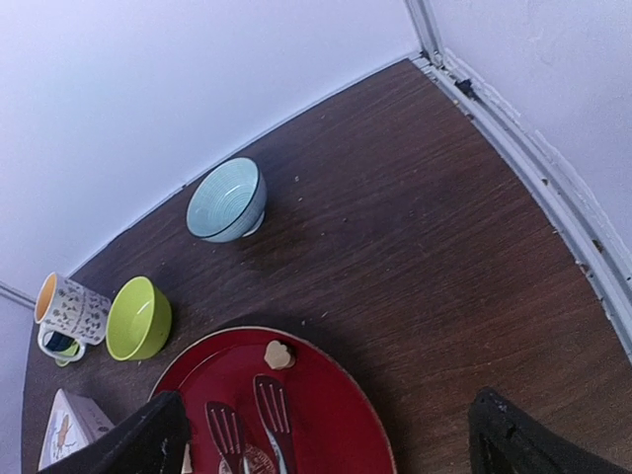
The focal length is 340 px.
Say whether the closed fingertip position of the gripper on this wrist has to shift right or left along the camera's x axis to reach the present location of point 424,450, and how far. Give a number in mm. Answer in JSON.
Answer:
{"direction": "right", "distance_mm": 77}

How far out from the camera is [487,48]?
315mm

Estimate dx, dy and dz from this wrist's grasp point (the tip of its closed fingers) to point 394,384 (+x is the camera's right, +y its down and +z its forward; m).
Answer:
(0.058, 0.067, 0.157)

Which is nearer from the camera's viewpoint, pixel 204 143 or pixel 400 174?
pixel 400 174

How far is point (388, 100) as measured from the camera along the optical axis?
1.377ft

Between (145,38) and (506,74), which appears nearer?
(506,74)

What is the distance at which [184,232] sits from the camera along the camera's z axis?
48.6 centimetres

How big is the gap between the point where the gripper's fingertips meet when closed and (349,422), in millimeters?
185

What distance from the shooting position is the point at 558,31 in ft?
0.595

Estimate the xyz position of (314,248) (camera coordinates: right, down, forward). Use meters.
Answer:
(-0.007, 0.015, 0.355)

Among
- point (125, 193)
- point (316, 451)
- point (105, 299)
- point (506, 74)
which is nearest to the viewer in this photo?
point (316, 451)

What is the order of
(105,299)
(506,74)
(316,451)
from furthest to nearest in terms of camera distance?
(105,299), (506,74), (316,451)

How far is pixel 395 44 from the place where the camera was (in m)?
0.456

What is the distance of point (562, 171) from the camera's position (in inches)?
10.66

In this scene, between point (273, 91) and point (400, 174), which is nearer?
point (400, 174)

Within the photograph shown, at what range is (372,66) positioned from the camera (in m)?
0.479

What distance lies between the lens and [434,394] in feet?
0.759

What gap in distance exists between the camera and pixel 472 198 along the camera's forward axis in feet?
0.973

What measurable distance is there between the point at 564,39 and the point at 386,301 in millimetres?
270

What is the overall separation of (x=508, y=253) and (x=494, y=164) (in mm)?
99

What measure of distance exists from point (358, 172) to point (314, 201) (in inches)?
2.43

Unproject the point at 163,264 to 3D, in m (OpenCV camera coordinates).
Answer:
(-0.241, 0.046, 0.473)

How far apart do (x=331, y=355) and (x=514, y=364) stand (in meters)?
0.158

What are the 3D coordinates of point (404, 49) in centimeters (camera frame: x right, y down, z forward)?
(13.1, -29.1, 46.4)

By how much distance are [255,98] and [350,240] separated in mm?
291

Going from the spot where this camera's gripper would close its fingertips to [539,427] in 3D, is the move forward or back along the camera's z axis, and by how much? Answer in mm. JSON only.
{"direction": "back", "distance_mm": 31}

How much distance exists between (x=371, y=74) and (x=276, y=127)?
17.1 centimetres
